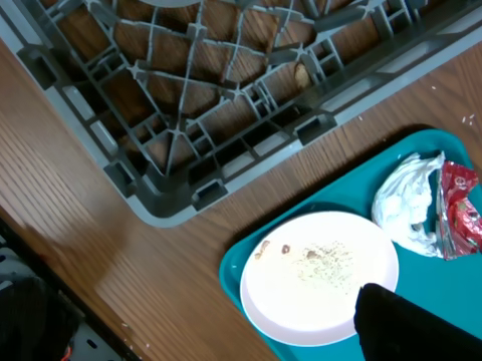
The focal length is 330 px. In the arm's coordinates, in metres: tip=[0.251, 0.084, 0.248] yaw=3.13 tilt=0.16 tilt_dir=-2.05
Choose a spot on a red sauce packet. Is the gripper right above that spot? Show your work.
Red sauce packet: at (463, 234)
Where the gripper would land: (183, 139)
Offset right in the picture ~ 0.320 m
Offset up in the picture ~ -0.108 m
Picture right, in the arm's axes = (cos(yaw), sin(yaw)) = (cos(3.13), sin(3.13)) = (-1.000, 0.012)
Picture up, in the arm's axes = (-sin(yaw), cos(yaw)) = (-0.012, -1.000)
Move = offset right * picture right + offset up * picture up = 0.320 * (-1.000, 0.012) + (-0.108) * (-0.012, -1.000) = (-0.319, 0.112) m
New position = tip + move = (0.251, 0.084) + (-0.319, 0.112) = (-0.068, 0.196) m
Length of the move = sqrt((-0.319)**2 + 0.112**2) = 0.338 m
Lined up (within 0.02 m)? 0.338 >= 0.02, so no
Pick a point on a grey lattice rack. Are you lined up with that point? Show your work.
Grey lattice rack: at (168, 194)
Where the gripper would land: (183, 139)
Offset right in the picture ~ -0.016 m
Offset up in the picture ~ -0.041 m
Picture right, in the arm's axes = (cos(yaw), sin(yaw)) = (cos(3.13), sin(3.13)) = (-1.000, 0.012)
Picture up, in the arm's axes = (-sin(yaw), cos(yaw)) = (-0.012, -1.000)
Move = offset right * picture right + offset up * picture up = -0.016 * (-1.000, 0.012) + (-0.041) * (-0.012, -1.000) = (0.016, 0.041) m
New position = tip + move = (0.251, 0.084) + (0.016, 0.041) = (0.267, 0.125) m
Length of the move = sqrt(0.016**2 + 0.041**2) = 0.044 m
Lined up (within 0.02 m)? 0.044 >= 0.02, so no
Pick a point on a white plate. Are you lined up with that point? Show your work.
White plate: at (339, 226)
Where the gripper would land: (183, 139)
Offset right in the picture ~ 0.176 m
Offset up in the picture ~ -0.100 m
Picture right, in the arm's axes = (cos(yaw), sin(yaw)) = (cos(3.13), sin(3.13)) = (-1.000, 0.012)
Picture up, in the arm's axes = (-sin(yaw), cos(yaw)) = (-0.012, -1.000)
Move = offset right * picture right + offset up * picture up = 0.176 * (-1.000, 0.012) + (-0.100) * (-0.012, -1.000) = (-0.175, 0.102) m
New position = tip + move = (0.251, 0.084) + (-0.175, 0.102) = (0.076, 0.186) m
Length of the move = sqrt((-0.175)**2 + 0.102**2) = 0.203 m
Lined up (within 0.02 m)? 0.203 >= 0.02, so no
